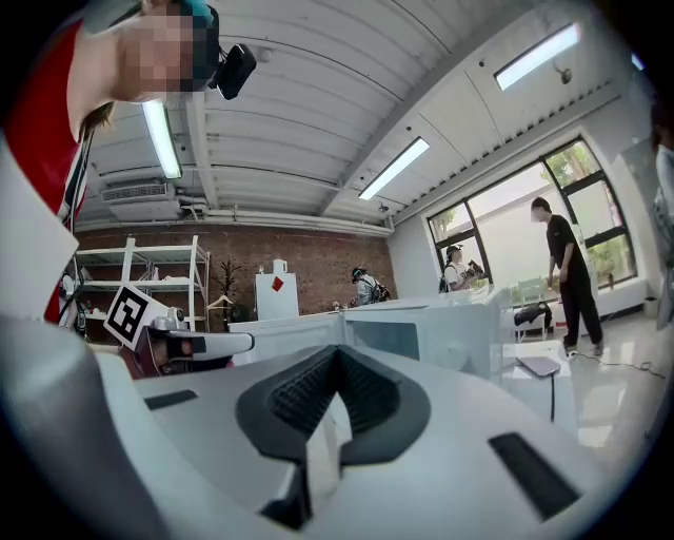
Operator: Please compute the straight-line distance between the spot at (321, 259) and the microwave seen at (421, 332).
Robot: 2729 mm
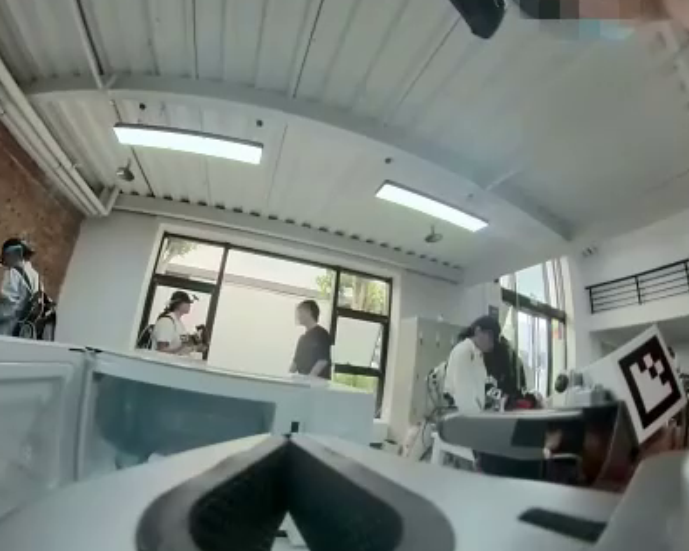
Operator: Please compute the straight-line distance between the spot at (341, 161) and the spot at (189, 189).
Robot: 1732 mm
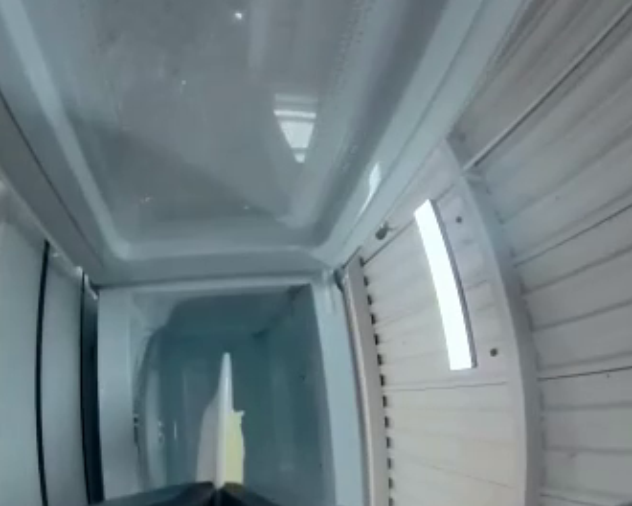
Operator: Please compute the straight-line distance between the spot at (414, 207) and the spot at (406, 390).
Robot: 1653 mm
